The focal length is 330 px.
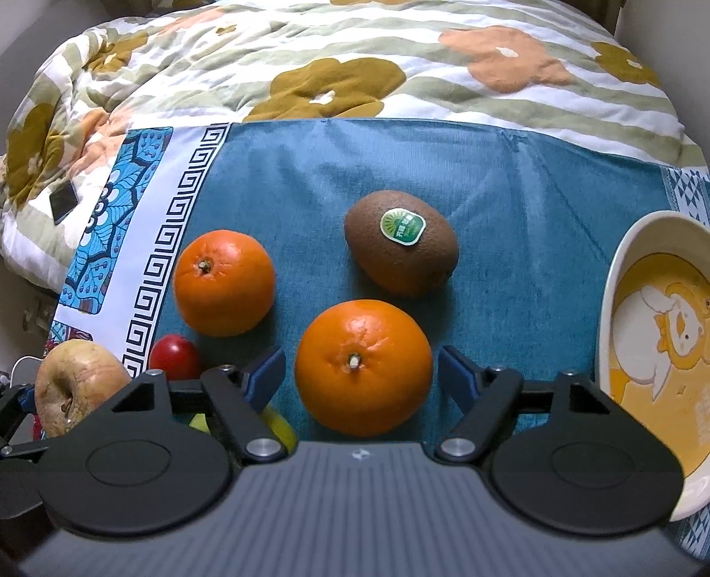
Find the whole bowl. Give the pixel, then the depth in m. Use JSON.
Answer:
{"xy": [621, 266], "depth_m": 0.141}

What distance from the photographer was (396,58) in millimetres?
544

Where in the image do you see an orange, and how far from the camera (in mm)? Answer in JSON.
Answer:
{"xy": [363, 366], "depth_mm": 114}

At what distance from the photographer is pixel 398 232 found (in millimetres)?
156

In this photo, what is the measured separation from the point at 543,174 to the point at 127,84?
1.003 meters

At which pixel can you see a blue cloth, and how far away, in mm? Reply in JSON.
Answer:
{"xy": [510, 187], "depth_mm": 202}

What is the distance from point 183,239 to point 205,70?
676mm

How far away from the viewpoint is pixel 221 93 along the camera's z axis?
59.2 cm

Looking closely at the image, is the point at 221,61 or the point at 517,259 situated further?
the point at 221,61

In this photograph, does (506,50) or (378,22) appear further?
(378,22)

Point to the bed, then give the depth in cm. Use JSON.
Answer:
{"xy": [488, 102], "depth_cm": 50.4}

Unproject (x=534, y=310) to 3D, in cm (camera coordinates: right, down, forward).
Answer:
(10.0, 2.1, 17.0)

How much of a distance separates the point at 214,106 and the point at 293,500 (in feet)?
2.377

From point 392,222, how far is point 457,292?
0.185 ft

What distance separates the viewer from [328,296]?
0.610 feet

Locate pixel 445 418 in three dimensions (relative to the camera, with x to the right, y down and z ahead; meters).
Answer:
(0.044, 0.075, 0.154)

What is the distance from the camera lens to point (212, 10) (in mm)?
726

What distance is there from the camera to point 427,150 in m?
0.219

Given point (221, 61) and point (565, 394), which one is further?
point (221, 61)

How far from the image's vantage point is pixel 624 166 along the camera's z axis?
204 mm

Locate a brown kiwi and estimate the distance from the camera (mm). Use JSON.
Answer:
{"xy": [402, 243], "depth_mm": 155}

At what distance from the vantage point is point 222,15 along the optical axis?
70.7 centimetres

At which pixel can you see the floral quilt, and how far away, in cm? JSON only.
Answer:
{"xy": [355, 58], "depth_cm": 55.2}
